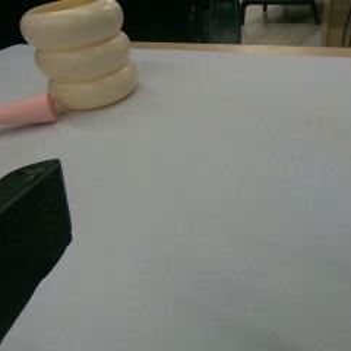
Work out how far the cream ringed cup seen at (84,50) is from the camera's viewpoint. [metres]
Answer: 0.322 m
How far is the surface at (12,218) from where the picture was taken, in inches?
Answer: 2.7 in
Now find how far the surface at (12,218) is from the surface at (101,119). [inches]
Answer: 11.0 in
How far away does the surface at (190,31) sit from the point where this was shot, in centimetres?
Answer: 162.4 cm
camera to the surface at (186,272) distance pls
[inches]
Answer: 6.5 in
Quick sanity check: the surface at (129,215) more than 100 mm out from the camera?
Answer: yes
